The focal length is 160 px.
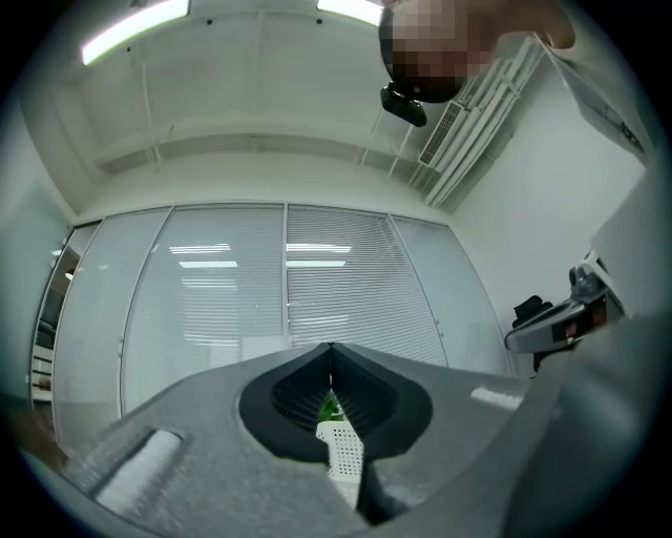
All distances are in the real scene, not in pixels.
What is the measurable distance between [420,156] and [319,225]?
1.663 meters

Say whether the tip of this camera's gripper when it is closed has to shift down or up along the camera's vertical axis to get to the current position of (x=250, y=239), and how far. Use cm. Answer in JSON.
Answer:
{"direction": "up", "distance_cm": 26.8}

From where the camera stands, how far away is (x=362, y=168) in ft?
7.119

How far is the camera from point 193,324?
688 millimetres

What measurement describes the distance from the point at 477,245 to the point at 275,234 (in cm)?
247.1

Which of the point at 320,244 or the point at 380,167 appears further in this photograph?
the point at 380,167

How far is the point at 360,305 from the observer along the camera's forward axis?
3.409 ft

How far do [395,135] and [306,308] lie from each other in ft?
8.444

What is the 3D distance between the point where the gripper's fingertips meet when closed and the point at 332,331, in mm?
857

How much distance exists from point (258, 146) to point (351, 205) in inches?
62.97

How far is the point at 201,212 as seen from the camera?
1082mm

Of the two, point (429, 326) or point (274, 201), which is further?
point (274, 201)

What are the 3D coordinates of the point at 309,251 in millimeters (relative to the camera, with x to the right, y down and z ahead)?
(-197, -122, 1156)

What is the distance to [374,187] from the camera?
1919 millimetres

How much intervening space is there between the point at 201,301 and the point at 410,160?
2.957 meters

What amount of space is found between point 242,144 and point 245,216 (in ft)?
4.814

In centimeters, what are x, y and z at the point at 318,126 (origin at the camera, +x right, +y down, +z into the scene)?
(-20.8, -171.3, 153.6)

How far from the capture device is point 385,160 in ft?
7.276

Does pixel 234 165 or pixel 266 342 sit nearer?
pixel 266 342

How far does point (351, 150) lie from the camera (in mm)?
2047

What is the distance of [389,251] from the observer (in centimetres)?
137.7

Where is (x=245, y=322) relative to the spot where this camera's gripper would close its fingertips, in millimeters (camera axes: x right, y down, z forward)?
(-515, 249, 682)

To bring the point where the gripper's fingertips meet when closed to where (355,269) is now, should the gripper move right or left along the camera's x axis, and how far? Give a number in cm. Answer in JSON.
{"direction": "right", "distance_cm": 13.8}

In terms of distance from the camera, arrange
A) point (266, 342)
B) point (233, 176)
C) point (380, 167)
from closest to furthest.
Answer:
1. point (266, 342)
2. point (233, 176)
3. point (380, 167)

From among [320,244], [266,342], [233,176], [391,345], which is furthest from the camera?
[233,176]

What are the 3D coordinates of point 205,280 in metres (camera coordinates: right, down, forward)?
(-0.824, 0.075, 0.834)

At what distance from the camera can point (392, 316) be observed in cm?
105.1
